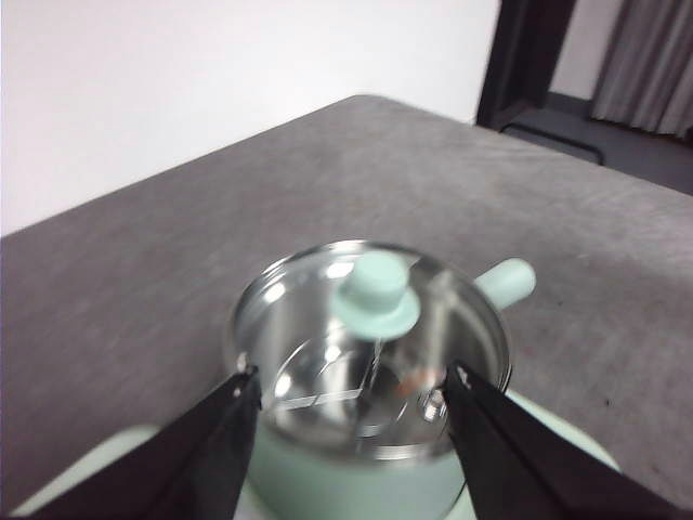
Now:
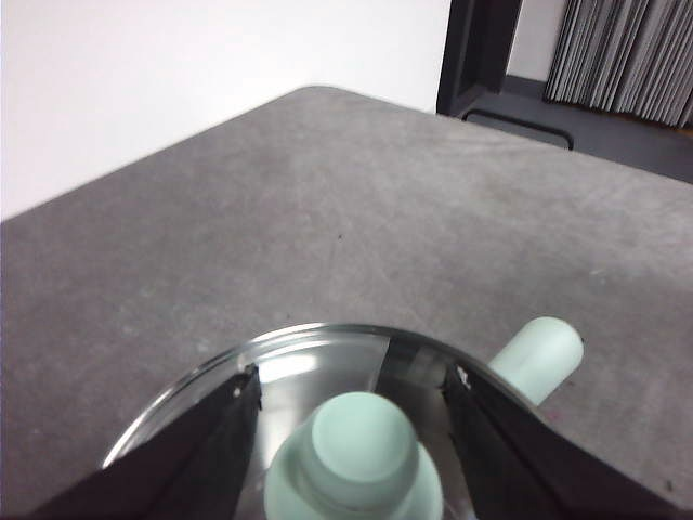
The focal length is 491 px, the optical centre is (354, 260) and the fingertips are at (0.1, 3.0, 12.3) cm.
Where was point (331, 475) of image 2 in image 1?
[366, 285]
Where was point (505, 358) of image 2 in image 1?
[480, 278]
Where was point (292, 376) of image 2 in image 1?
[344, 274]
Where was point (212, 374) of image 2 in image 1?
[298, 264]
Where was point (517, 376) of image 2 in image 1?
[485, 289]
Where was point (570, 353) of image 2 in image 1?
[525, 281]
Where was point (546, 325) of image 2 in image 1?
[512, 264]
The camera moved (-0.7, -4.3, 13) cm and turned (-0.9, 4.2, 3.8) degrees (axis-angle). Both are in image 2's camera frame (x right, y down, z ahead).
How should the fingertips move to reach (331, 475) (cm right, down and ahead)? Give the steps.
Same point in image 1: (366, 285)
Lens distortion: small
Without the rotation = (366, 285) rotated by (0.9, -4.2, -3.8) degrees = (331, 278)
Parallax in y = 278 − 475 = -197 px
Pixels from centre = 278 − 260 = 18 px
Depth = (focal length × move down − pixels from centre × move ahead) / parallax = (491 × (-4.3) − 18 × 13) / (-197) = (-2111.3 − 234) / (-197) = -2345.3 / (-197) = 11.9 cm
Right of the camera = (x − centre x) × depth / focal length = (331 − 354) × 11.9 / 491 = -0.6 cm
Down from the camera = (y − centre y) × depth / focal length = (475 − 260) × 11.9 / 491 = 5.2 cm
From the fingertips = (right, down, depth) − fingertips = (-0.6, 5.2, 11.9) − (0.1, 3.0, 12.3) = (-0.7, 2.2, -0.4) cm
Between the fingers? no
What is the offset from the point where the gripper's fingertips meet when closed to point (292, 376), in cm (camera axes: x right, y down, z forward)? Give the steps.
Same point in image 1: (344, 274)
Lens distortion: small
Without the rotation = (344, 274) rotated by (0.9, -4.2, -3.8) degrees = (309, 268)
Parallax in y = 268 − 376 = -108 px
Pixels from centre = 268 − 260 = 8 px
Depth = (focal length × move down − pixels from centre × move ahead) / parallax = (491 × (-4.3) − 8 × 13) / (-108) = (-2111.3 − 104) / (-108) = -2215.3 / (-108) = 20.5 cm
Right of the camera = (x − centre x) × depth / focal length = (292 − 354) × 20.5 / 491 = -2.6 cm
Down from the camera = (y − centre y) × depth / focal length = (376 − 260) × 20.5 / 491 = 4.8 cm
From the fingertips = (right, down, depth) − fingertips = (-2.6, 4.8, 20.5) − (0.1, 3.0, 12.3) = (-2.7, 1.8, 8.2) cm
Between the fingers? no
